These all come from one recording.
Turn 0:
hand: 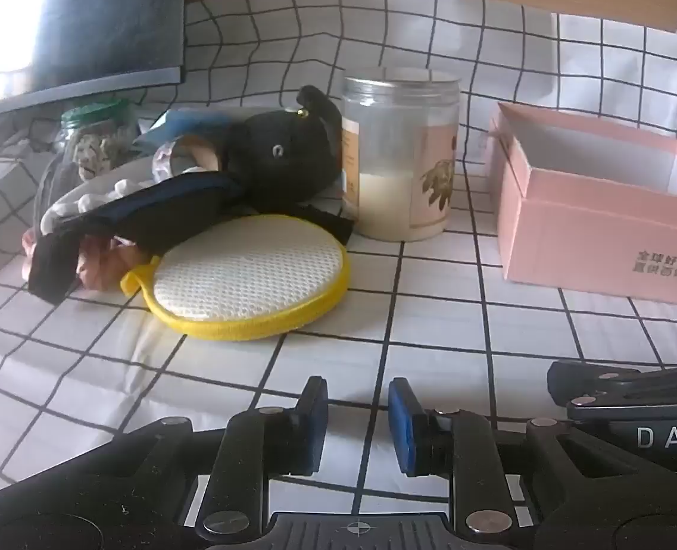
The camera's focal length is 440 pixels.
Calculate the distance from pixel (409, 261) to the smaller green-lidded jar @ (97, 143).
About 10.0 inches
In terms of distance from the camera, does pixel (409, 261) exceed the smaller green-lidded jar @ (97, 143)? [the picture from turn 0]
No
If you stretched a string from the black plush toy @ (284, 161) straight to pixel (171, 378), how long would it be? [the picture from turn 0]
About 6.1 inches
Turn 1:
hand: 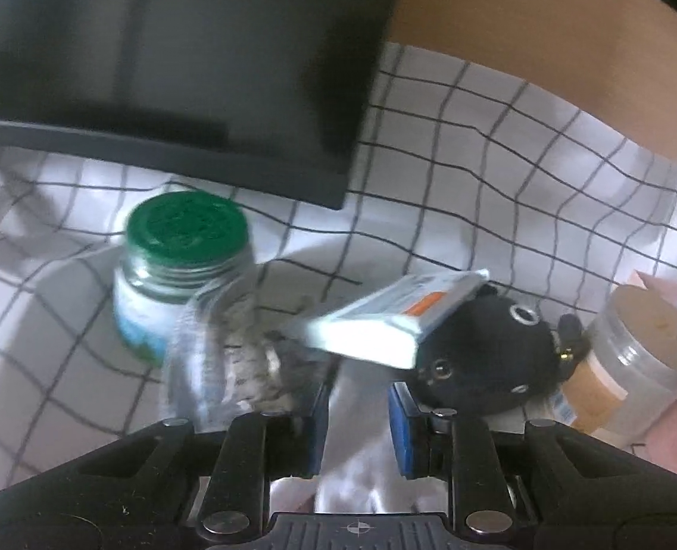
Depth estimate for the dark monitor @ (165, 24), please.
About 7.3 inches
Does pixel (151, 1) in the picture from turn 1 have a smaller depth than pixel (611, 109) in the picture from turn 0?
Yes
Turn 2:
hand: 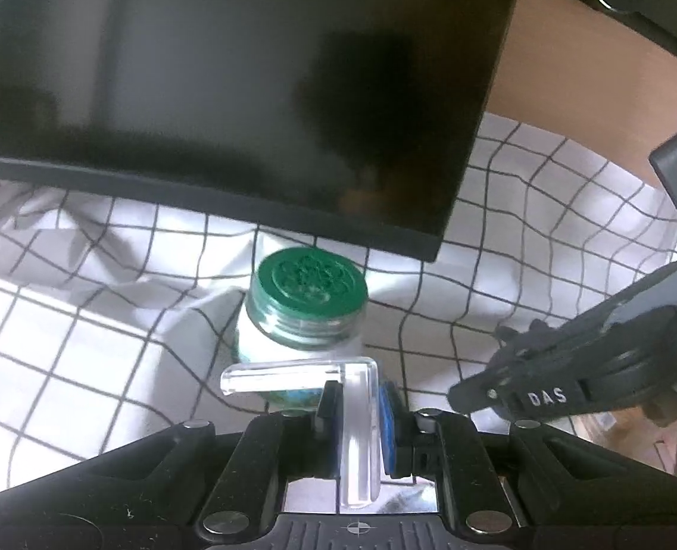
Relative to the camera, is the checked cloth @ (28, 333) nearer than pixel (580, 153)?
Yes
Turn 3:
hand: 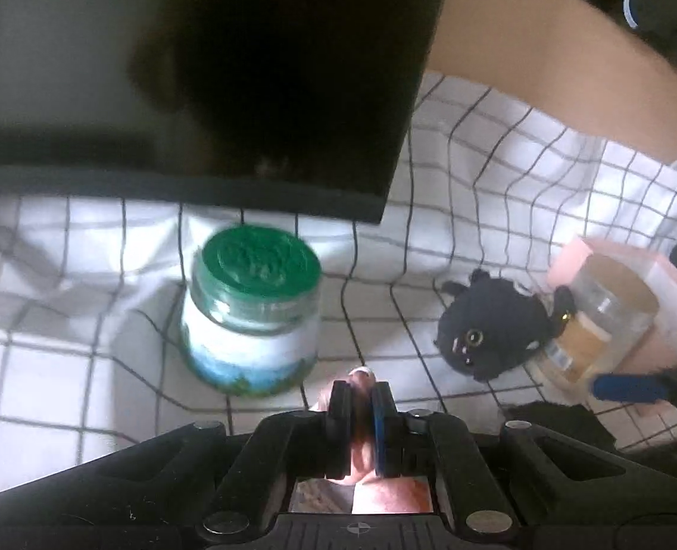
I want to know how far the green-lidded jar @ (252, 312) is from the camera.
About 8.0 inches
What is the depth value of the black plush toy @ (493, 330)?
About 10.6 inches
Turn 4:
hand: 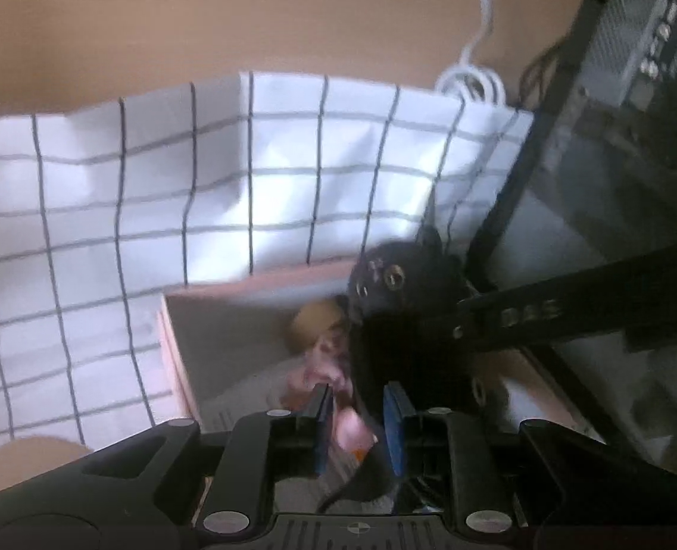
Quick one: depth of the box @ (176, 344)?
About 8.7 inches
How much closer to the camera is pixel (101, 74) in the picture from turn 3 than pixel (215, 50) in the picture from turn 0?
8.9 inches
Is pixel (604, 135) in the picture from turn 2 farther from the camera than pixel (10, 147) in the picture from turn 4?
Yes
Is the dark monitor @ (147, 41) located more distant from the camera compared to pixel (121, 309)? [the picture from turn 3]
No
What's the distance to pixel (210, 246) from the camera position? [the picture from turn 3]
About 8.5 inches
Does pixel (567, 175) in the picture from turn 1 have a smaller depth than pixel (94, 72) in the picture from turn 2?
No
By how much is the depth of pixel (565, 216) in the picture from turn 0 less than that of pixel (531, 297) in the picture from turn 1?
5.0 inches
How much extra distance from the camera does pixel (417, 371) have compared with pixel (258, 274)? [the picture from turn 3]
About 3.1 inches
